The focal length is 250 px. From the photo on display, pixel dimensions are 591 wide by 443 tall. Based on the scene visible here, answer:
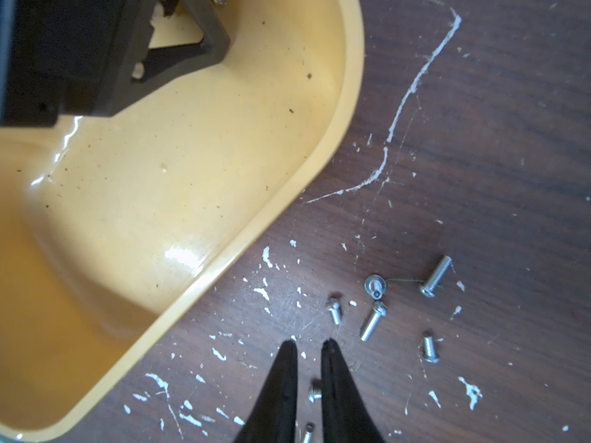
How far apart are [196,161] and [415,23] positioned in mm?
143

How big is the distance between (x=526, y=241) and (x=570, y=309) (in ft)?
0.129

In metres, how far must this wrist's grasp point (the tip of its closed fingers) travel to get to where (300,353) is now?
0.068

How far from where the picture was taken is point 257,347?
164mm

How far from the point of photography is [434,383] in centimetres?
14.2

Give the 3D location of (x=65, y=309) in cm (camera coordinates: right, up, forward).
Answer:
(-15.9, -5.7, 17.9)

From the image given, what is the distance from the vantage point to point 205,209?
6.32 inches

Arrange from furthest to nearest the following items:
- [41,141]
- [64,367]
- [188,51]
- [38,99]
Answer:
[41,141] → [64,367] → [188,51] → [38,99]

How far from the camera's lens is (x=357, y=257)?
145 millimetres

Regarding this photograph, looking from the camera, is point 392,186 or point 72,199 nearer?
point 392,186

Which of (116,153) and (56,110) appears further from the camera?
(116,153)

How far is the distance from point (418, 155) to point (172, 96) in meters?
0.152

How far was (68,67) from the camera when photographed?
0.228 feet

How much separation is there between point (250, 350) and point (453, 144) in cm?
16.7

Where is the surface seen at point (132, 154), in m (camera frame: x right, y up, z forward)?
(-0.108, 0.042, 0.169)

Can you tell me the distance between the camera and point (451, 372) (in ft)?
0.457

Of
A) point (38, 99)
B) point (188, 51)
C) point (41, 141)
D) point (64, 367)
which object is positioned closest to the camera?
point (38, 99)

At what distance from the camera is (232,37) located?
147 millimetres

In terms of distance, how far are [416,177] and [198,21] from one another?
0.421ft

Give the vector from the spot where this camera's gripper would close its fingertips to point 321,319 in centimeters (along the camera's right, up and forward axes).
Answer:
(1.2, -0.7, 5.7)

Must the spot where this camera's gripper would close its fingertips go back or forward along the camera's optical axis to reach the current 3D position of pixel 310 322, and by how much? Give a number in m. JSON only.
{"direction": "forward", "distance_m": 0.058}

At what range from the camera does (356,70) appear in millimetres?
75

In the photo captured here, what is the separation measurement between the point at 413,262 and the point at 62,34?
16.0 cm

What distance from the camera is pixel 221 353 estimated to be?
0.557 feet

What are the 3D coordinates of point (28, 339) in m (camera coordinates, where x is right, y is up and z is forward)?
(-0.159, -0.066, 0.155)

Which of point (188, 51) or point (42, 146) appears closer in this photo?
point (188, 51)

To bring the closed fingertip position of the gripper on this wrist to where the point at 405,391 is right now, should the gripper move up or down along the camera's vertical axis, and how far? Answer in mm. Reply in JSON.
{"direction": "down", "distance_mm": 44}
